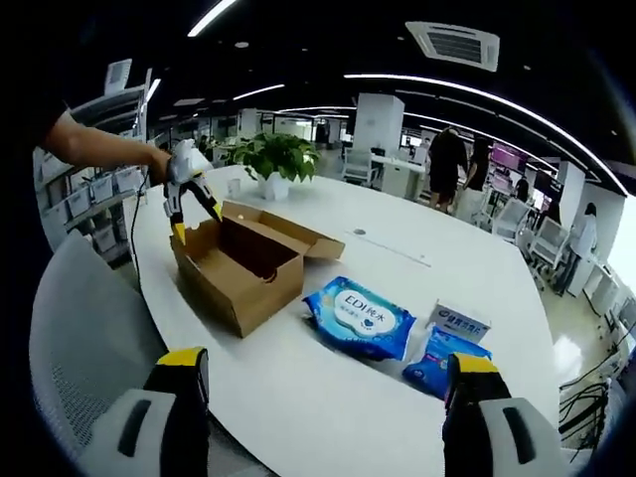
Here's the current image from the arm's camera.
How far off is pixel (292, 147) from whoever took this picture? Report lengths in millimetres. 773 mm from the camera.
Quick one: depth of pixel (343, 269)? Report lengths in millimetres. 491 mm, roughly.
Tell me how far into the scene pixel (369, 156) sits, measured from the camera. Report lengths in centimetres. Depth: 315.2 cm.
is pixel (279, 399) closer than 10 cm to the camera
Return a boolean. False
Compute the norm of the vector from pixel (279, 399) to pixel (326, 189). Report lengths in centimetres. 102.6 cm or so.
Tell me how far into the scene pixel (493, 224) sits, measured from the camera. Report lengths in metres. 1.811 m.
